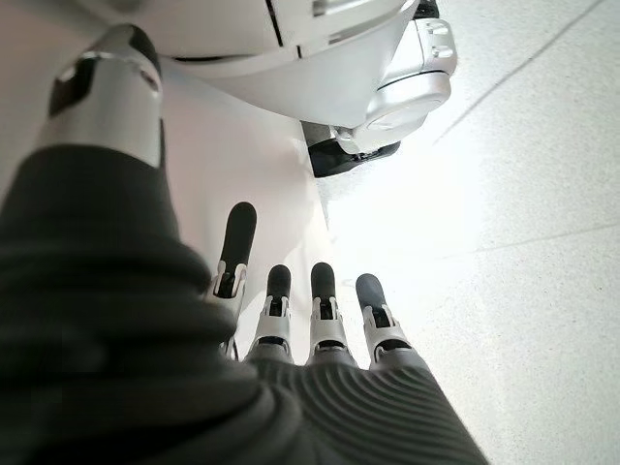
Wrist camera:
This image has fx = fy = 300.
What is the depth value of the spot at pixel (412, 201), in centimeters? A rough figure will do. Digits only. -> 60
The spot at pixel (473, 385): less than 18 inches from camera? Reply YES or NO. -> NO
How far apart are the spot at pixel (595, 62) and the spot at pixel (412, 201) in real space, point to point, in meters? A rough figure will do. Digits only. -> 0.37
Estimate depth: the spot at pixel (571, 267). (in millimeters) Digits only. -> 562
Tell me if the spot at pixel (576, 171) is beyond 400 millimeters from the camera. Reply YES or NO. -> YES
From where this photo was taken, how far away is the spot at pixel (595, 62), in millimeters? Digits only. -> 530
